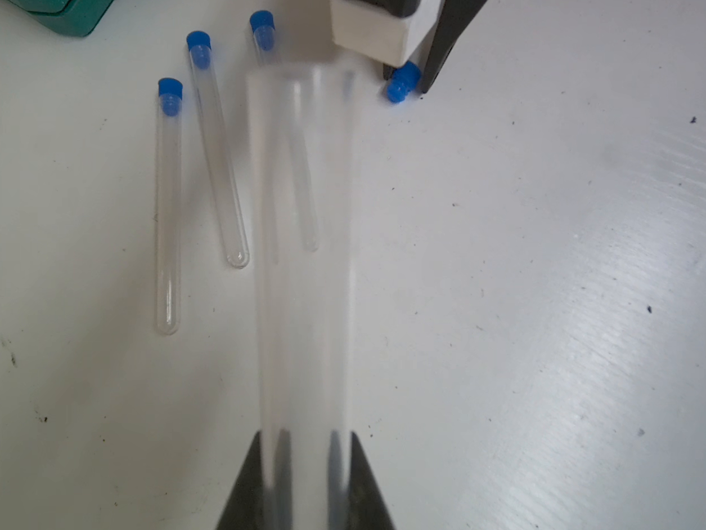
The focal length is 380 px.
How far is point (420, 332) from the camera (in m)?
0.207
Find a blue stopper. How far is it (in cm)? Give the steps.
Location: (407, 77)
Edges: (387, 97), (416, 66)
Size in the image = √((416 − 387)² + (97 − 66)²) = 42 px
Physical size ≈ 2.5 cm
Depth = focal length × physical size ÷ size in the image = 380 × 2.5 ÷ 42 = 22.6 cm
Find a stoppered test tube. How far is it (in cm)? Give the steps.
Location: (212, 121)
Edges: (195, 32), (238, 268)
Size in the image = √((238 − 195)² + (268 − 32)²) = 240 px
Physical size ≈ 15.9 cm
Depth = focal length × physical size ÷ size in the image = 380 × 15.9 ÷ 240 = 25.2 cm
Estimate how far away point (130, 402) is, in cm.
22.7
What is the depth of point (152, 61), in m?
0.282
